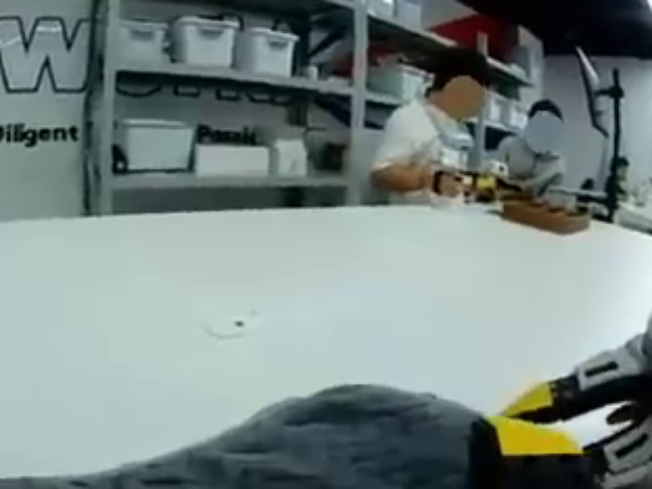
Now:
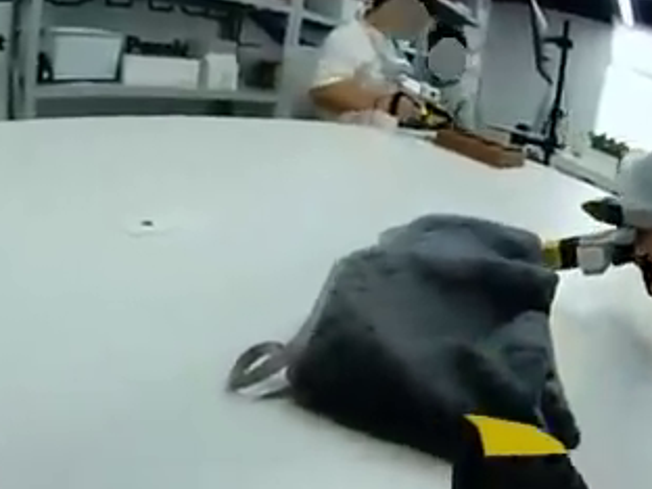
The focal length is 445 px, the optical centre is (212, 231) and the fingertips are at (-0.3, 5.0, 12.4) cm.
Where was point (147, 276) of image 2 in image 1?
[235, 376]
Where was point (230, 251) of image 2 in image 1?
[311, 349]
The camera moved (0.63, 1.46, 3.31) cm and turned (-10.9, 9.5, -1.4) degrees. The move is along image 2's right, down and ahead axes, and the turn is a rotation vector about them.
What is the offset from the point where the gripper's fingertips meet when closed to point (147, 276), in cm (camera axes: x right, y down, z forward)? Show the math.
Match in image 1: (235, 376)
Lens distortion: too large to triangulate
Depth ≈ 33.0 cm
Right of the camera = (x − centre x) × depth / focal length = (147 − 212) × 33.0 / 445 = -4.8 cm
Down from the camera = (y − centre y) × depth / focal length = (276 − 231) × 33.0 / 445 = 3.3 cm
Offset = (right, down, depth) − fingertips = (-4.8, 3.3, 33.0) − (-0.3, 5.0, 12.4) = (-4.5, -1.7, 20.6) cm
Between the fingers? no
